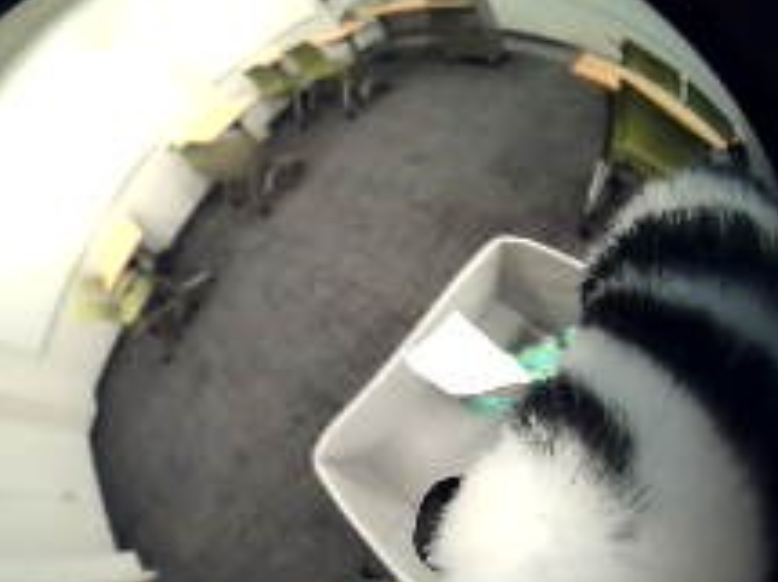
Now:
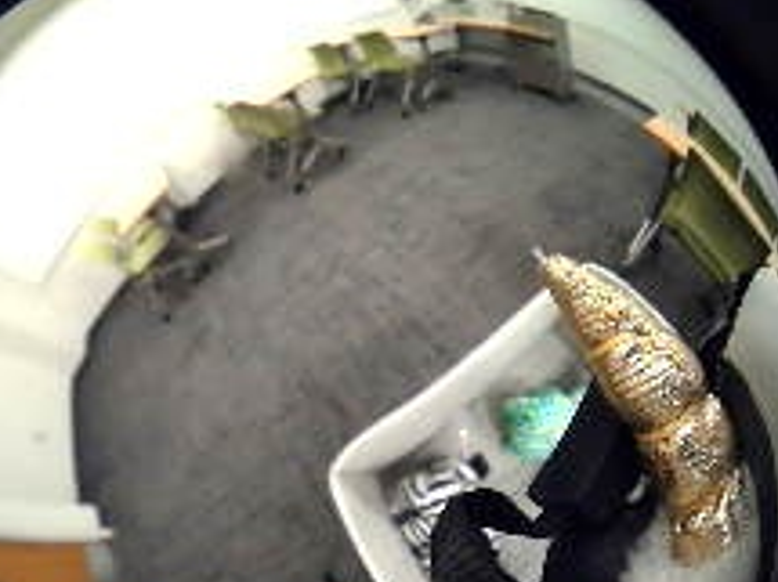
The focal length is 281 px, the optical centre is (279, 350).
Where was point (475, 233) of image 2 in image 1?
[438, 216]
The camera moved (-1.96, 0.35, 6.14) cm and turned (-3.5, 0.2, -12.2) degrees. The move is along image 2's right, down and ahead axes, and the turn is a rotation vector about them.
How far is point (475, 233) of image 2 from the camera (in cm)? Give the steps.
In image 1: (438, 216)
Lens distortion: too large to triangulate
Depth ≈ 114.3 cm
